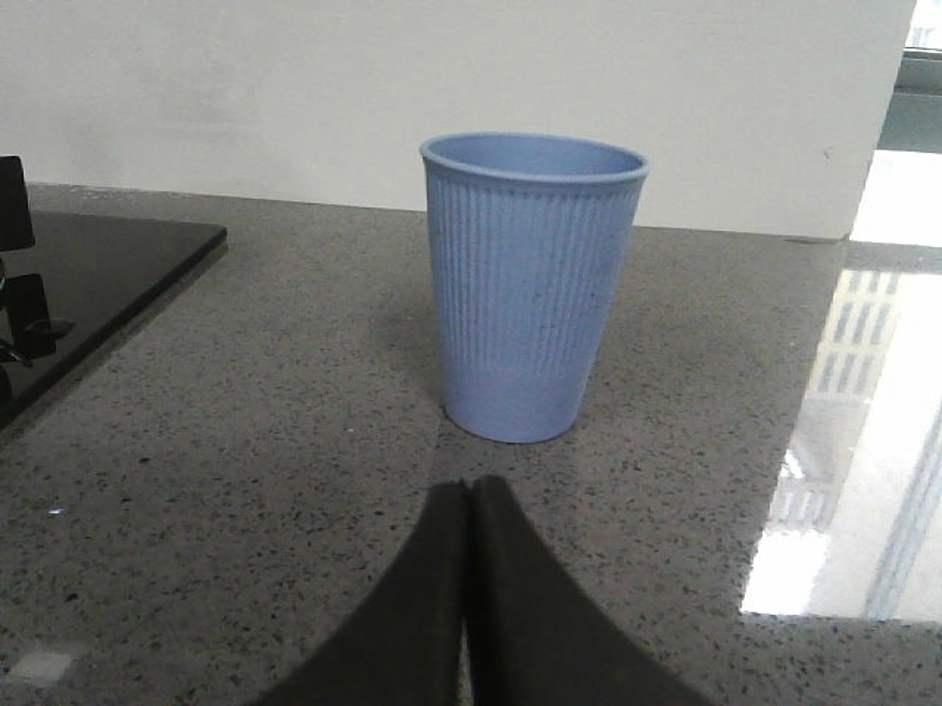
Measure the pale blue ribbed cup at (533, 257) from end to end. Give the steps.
Physical size: about 12.4 cm
Edge pixels: (533, 134), (533, 441)
Size in pixels = 441 - 134 = 307 px
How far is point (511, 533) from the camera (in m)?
0.09
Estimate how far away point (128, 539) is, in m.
0.22
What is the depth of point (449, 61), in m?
0.53
